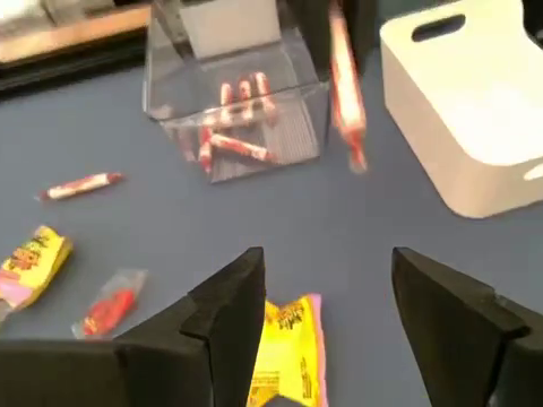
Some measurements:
**Tell me the distance from the viewpoint to the yellow packet at 283,351. Report lengths in meters. Roughly is fine. Answer in JSON.**
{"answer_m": 0.25}

**How far does the camera sit from the spot at 511,277 (meters)? Roughly is fine. Answer in JSON.**
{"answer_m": 0.27}

**Is the spot at 370,187 in excess of 0.1 meters from the lens? Answer in JSON.**
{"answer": true}

**The yellow packet at 283,351 is how far from the spot at 19,216 (meters)? Roughly is fine. Answer in JSON.**
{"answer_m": 0.33}

**Which is nearer to us in this shot, the spot at 505,321 or the spot at 19,216? Answer in JSON.**
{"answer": "spot at 505,321"}

**which is nearer, the spot at 123,50 or the spot at 224,389
Answer in JSON.**
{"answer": "spot at 224,389"}

